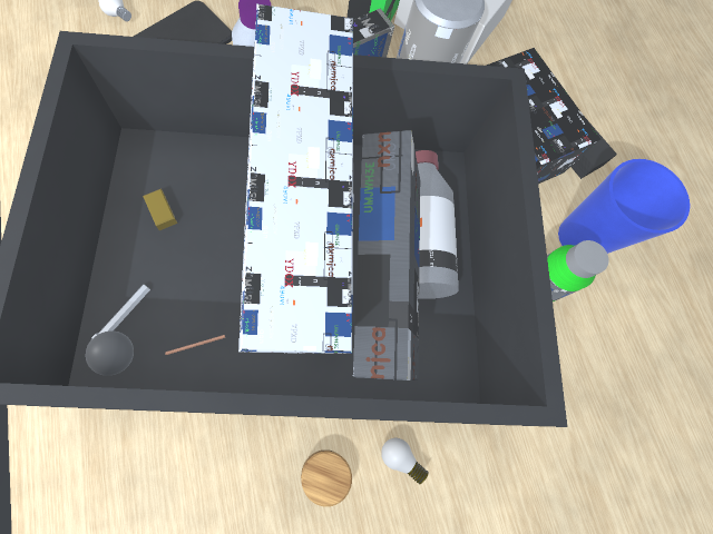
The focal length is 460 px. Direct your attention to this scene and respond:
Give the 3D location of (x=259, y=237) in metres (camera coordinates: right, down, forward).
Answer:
(-0.054, -0.016, 0.251)

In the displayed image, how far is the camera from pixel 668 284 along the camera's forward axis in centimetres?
50.9

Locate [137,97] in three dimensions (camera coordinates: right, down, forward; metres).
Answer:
(-0.211, -0.164, 0.432)

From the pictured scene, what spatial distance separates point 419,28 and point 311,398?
0.353m

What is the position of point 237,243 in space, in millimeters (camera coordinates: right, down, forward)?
(-119, -24, 456)

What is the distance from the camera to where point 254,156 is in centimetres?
25.9

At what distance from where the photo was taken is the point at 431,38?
0.441 m

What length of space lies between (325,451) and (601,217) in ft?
1.051

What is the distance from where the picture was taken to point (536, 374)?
344 mm

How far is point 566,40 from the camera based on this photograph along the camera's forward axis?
60.0 centimetres

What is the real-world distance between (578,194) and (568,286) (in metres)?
0.154

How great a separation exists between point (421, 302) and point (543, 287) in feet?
0.434

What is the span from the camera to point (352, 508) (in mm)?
399

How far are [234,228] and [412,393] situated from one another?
23.6 cm

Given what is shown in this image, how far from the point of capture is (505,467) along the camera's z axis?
42.7cm

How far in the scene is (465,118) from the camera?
466 mm

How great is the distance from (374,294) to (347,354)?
0.130m

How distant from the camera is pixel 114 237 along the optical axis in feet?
1.445
